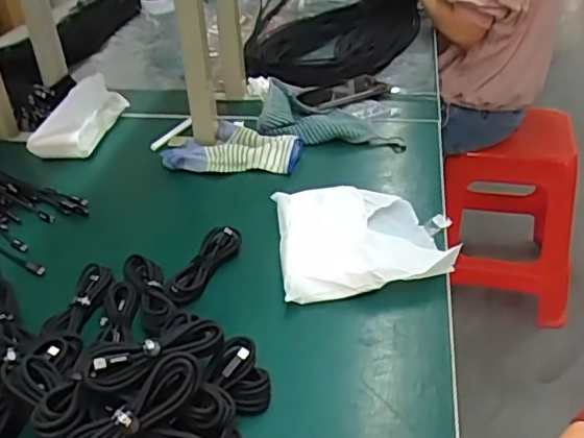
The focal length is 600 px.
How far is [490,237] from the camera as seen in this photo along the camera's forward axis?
1.966m

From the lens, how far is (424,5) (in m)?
1.217

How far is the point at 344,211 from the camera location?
2.211ft

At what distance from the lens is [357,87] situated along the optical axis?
3.497ft

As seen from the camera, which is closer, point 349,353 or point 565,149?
point 349,353

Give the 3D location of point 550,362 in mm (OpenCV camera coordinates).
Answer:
(659, 366, 1525)

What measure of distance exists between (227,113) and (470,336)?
945mm

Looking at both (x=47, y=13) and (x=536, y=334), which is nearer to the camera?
(x=47, y=13)

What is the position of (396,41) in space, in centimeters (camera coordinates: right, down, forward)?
(21.0, -35.7, 119.9)

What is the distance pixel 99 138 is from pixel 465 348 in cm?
105.9

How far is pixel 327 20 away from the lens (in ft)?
4.041

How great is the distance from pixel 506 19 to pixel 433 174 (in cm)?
59.0

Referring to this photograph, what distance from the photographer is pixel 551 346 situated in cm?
158.9

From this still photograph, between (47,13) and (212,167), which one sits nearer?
(212,167)

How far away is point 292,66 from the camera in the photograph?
1.063 m

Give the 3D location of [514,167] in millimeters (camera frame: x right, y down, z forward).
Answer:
(555, -129, 1490)

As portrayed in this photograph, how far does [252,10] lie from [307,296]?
100.1 centimetres

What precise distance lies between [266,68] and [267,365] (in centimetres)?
66.1

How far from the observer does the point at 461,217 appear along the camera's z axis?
1.964m

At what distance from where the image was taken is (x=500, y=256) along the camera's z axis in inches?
78.28

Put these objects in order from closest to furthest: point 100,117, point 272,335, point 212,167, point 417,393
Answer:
point 417,393 → point 272,335 → point 212,167 → point 100,117

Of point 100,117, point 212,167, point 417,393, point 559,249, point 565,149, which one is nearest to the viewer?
point 417,393

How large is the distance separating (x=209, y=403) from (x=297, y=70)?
722 mm
